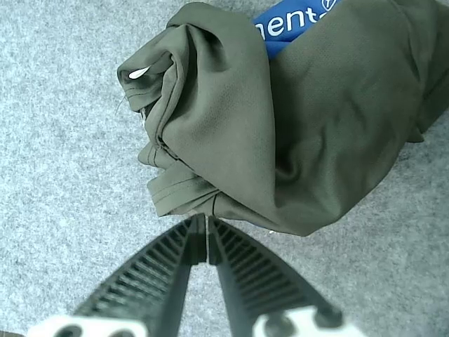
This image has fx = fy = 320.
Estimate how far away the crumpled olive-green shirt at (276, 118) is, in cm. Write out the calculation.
Actual size: about 20.8 cm
Opposite edges: (144, 118), (438, 118)
Size in pixels = 438 - 144 = 294 px
Depth = focal length * actual size / size in pixels = 320 * 20.8 / 294 = 22.6 cm
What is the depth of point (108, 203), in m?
0.316
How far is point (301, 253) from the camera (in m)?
0.265
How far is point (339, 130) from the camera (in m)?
0.199
